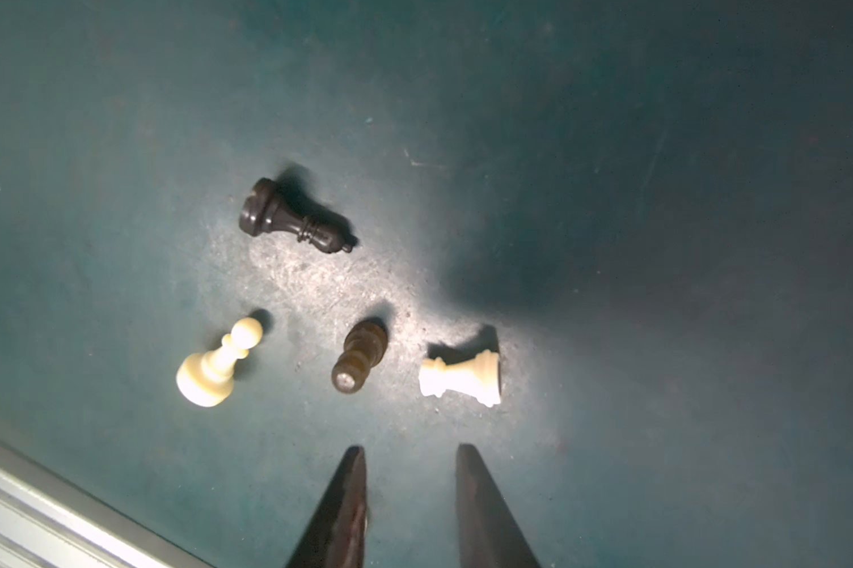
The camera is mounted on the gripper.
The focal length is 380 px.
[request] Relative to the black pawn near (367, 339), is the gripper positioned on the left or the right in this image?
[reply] right
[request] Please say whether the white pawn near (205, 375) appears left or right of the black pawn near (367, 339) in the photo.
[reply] left
